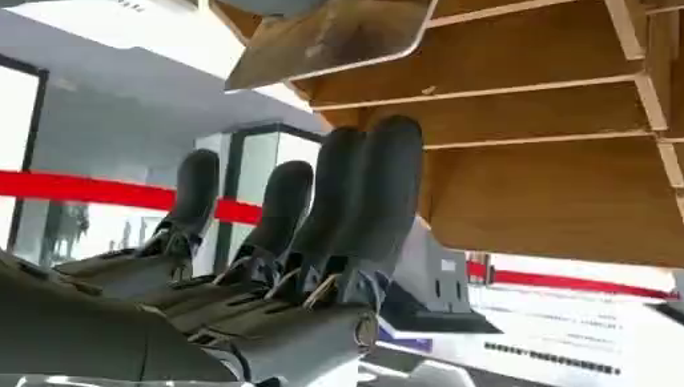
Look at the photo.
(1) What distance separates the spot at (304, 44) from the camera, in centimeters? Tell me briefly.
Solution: Along the camera's viewing axis, the spot at (304, 44) is 12.5 centimeters out.
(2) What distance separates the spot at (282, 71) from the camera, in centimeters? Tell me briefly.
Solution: Along the camera's viewing axis, the spot at (282, 71) is 12.3 centimeters out.
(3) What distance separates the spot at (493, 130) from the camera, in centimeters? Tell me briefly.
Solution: Along the camera's viewing axis, the spot at (493, 130) is 17.7 centimeters out.
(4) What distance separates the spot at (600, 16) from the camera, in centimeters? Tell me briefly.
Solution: Along the camera's viewing axis, the spot at (600, 16) is 14.3 centimeters out.
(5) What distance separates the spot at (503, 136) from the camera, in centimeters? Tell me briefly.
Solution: Along the camera's viewing axis, the spot at (503, 136) is 17.4 centimeters out.
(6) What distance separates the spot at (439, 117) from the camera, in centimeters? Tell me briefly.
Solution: Along the camera's viewing axis, the spot at (439, 117) is 19.2 centimeters out.
